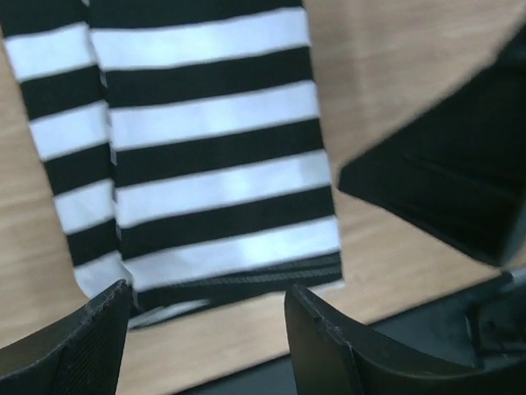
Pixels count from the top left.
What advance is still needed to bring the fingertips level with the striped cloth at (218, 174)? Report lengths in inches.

3.5 in

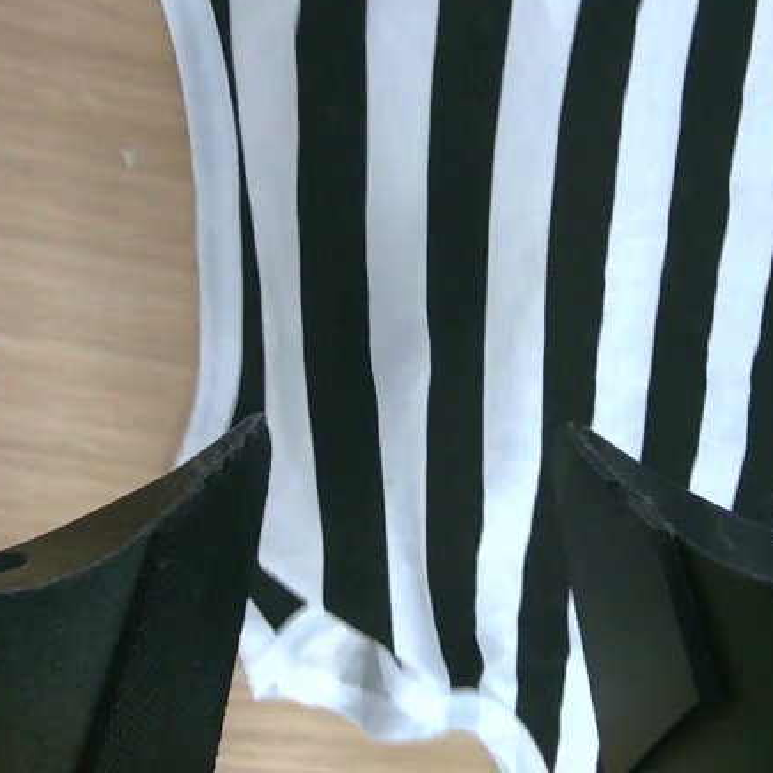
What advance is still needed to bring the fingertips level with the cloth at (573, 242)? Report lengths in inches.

3.1 in

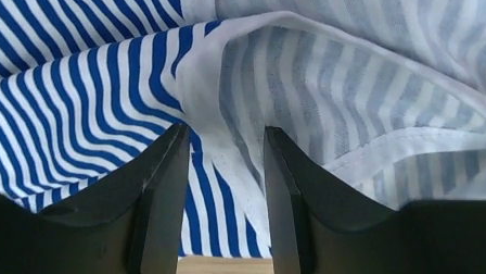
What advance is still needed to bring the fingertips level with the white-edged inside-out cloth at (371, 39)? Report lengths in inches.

0.7 in

